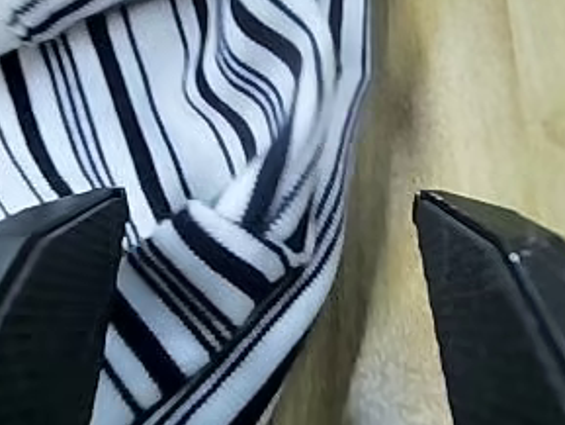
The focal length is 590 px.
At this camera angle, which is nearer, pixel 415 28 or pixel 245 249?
pixel 245 249

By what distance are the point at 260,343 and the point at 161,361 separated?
15 millimetres

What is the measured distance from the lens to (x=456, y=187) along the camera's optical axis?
111 millimetres

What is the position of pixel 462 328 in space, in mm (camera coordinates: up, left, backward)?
(-16, -25, -82)

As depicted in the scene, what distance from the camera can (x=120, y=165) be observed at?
11.4 cm

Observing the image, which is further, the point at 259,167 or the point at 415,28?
the point at 415,28

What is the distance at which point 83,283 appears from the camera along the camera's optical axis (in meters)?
0.081

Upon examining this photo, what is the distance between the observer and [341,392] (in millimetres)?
101

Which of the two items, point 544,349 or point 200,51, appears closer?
point 544,349

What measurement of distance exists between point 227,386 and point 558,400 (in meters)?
0.049

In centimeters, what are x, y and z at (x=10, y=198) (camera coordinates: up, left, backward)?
(0.3, 5.5, -12.1)

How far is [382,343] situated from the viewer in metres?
0.103

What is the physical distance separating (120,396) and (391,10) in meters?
0.099

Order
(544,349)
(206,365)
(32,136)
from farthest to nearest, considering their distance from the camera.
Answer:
(32,136) → (206,365) → (544,349)

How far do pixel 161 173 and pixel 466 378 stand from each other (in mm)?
65

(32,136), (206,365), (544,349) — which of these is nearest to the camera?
(544,349)

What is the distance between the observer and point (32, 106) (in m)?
0.115

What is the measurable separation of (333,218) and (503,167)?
35mm

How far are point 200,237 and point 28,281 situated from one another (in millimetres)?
29

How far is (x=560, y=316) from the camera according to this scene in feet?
0.199

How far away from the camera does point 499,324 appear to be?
6.8 cm

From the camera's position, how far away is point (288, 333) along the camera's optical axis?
0.093m

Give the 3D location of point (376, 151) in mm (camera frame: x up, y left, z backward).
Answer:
(12, -19, -120)
